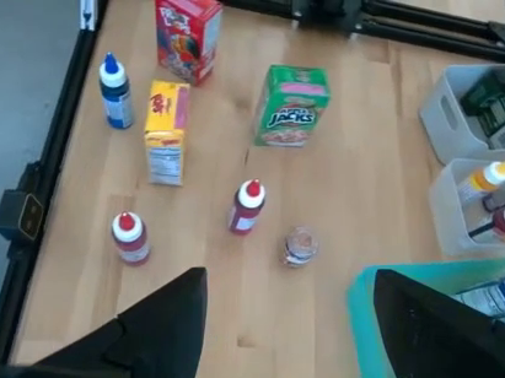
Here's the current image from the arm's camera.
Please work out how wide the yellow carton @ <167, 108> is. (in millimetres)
~40 mm
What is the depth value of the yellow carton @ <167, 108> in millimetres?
~418 mm
